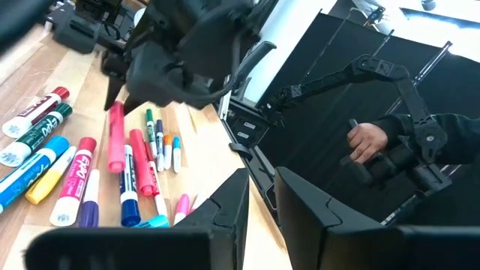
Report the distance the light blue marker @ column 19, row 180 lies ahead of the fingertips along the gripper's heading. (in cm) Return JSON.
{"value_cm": 8.1}
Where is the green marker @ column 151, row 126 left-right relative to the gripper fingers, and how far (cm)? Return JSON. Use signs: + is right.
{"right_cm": -16.4}
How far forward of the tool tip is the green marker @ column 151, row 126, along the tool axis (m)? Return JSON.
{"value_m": 0.294}
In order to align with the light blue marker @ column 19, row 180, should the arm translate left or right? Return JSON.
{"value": "left"}
